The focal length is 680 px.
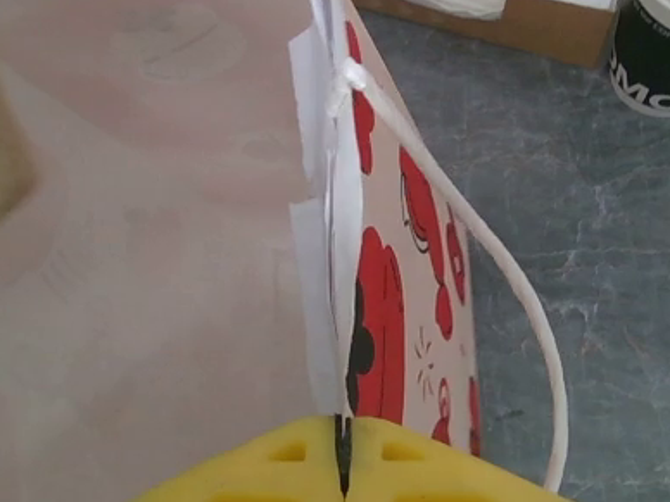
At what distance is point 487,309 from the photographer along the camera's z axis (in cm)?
38.3

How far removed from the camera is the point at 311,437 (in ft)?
0.28

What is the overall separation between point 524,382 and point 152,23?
0.908ft

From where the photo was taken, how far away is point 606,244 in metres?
0.38

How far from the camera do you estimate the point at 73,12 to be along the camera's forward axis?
174 mm

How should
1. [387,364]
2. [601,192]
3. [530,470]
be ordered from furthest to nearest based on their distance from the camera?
[601,192]
[530,470]
[387,364]

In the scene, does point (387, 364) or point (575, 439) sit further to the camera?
point (575, 439)

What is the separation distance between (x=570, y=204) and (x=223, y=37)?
272mm

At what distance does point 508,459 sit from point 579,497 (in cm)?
3.8

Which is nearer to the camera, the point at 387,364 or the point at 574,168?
the point at 387,364

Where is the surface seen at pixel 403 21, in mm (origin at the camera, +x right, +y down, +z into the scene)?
(46, -156, 447)

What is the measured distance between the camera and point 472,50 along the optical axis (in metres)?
0.43

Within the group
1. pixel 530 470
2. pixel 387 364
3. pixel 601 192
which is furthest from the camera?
pixel 601 192

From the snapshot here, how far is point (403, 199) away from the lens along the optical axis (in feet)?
0.45

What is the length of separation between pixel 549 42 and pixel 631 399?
0.21 metres

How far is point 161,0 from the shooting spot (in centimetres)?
17.2

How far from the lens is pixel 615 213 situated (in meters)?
0.39

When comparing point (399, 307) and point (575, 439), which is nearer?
point (399, 307)

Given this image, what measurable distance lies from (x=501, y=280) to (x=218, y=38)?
0.824 ft

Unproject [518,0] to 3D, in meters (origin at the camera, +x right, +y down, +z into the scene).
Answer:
(0.108, -0.147, 0.383)

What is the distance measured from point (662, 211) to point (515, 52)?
0.445ft

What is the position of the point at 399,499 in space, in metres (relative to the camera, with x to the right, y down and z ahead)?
(0.007, 0.026, 0.072)

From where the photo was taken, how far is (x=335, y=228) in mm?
103
